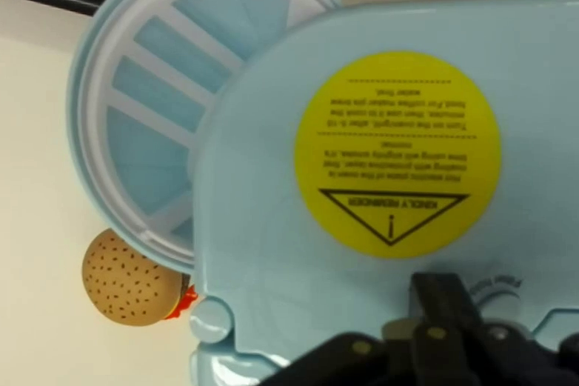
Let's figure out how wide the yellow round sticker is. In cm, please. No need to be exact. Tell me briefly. It measures about 7cm.
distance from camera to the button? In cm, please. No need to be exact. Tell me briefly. 17cm.
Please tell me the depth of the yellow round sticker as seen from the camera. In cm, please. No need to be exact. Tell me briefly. 17cm or so.
